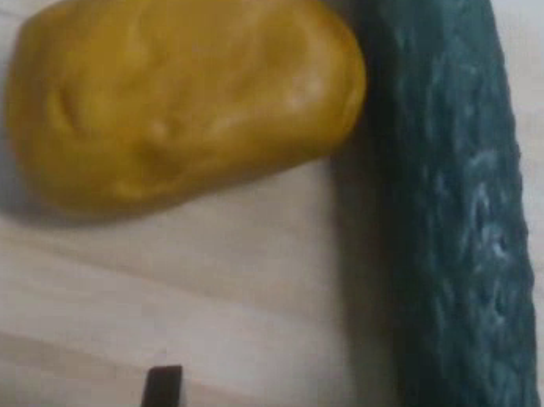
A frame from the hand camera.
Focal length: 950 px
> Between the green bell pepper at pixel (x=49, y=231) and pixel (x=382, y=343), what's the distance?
I don't see a green bell pepper.
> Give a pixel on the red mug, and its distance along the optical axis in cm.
No red mug in view, so I can't say.
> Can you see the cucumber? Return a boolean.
True
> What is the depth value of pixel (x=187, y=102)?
Close to 22.0 cm.
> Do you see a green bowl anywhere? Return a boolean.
False
